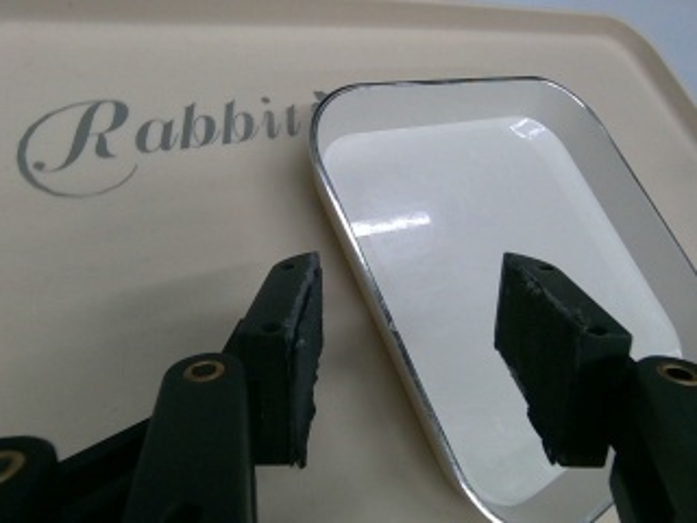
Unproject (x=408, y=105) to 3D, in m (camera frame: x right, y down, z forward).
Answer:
(0.024, -0.062, 0.187)

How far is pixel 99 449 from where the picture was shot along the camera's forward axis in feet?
0.22

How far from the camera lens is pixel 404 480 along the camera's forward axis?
0.446 ft

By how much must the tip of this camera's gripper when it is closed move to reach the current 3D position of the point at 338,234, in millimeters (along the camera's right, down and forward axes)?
(-18, -16, 43)

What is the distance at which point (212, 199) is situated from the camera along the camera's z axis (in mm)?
151

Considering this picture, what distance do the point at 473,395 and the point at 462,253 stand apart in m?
0.05

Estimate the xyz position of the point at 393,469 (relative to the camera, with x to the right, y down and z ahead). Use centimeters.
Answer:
(1.3, 6.0, 13.6)

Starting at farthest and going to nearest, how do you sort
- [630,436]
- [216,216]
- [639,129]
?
1. [639,129]
2. [216,216]
3. [630,436]

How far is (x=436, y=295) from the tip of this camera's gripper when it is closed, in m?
0.06

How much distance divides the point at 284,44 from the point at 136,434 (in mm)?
165

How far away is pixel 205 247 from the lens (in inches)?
5.67

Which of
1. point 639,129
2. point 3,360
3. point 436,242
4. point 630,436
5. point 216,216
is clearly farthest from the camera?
point 639,129

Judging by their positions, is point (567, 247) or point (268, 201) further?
point (567, 247)

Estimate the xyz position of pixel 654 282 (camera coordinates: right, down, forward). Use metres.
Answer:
(0.141, 0.010, 0.210)

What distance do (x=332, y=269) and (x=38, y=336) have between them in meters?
0.08

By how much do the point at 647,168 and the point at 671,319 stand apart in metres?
0.10

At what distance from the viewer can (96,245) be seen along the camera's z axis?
0.437ft

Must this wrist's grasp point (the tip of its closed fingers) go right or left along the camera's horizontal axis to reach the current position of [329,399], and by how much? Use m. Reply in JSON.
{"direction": "left", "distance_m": 0.020}

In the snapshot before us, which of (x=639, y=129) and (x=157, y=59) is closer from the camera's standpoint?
(x=157, y=59)

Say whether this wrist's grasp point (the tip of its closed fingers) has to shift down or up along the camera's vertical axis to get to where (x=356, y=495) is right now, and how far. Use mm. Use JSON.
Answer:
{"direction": "down", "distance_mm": 57}

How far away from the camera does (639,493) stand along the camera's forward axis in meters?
0.06

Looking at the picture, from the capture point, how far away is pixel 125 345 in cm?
12.5

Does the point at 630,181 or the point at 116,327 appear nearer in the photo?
the point at 116,327

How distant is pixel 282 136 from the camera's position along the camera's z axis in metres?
0.17

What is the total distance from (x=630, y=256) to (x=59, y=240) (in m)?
0.23

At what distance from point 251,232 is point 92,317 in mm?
50

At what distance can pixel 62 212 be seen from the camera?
0.13m
